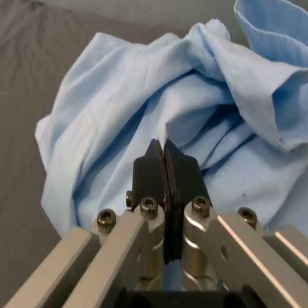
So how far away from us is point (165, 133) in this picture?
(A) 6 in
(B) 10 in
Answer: (A) 6 in
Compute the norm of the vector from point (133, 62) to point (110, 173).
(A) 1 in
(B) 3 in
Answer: (B) 3 in
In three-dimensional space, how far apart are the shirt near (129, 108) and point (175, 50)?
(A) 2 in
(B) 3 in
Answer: (A) 2 in
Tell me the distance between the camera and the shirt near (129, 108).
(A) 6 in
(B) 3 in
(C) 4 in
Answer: (A) 6 in
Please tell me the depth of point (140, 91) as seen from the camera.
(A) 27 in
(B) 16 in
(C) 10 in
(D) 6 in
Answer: (D) 6 in
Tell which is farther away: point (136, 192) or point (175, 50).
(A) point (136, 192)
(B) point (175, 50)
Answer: (B) point (175, 50)
